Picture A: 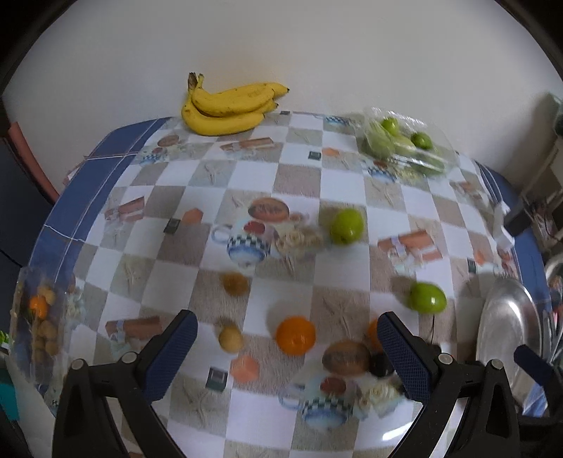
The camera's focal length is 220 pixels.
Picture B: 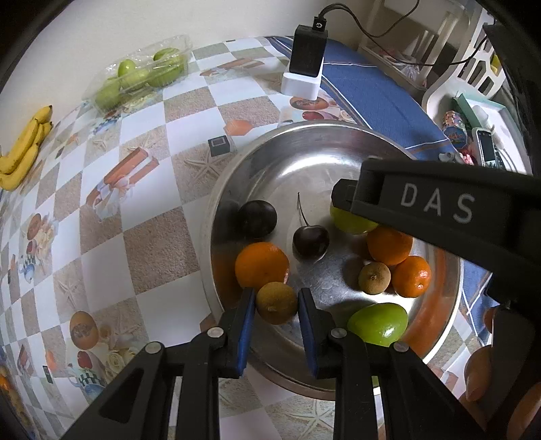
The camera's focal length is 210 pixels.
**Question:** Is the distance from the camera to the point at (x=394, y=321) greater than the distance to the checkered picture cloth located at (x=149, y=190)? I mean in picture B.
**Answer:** no

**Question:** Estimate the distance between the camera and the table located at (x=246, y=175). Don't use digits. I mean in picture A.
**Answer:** thirty-one centimetres

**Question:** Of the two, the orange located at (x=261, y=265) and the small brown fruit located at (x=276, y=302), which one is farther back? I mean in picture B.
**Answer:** the orange

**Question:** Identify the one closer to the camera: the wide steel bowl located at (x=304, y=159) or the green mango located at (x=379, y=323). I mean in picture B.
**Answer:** the green mango

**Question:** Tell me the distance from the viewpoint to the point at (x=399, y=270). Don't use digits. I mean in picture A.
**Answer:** twenty-four centimetres

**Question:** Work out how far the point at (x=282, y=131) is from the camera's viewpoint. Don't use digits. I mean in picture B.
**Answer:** sixteen centimetres

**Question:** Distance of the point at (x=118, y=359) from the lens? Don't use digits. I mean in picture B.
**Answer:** twelve centimetres

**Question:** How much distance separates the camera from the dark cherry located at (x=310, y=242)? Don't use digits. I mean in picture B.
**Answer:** fifteen centimetres

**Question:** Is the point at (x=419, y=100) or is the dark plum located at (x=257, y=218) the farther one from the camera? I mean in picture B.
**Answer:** the point at (x=419, y=100)

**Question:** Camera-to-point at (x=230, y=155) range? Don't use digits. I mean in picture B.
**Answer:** nineteen centimetres

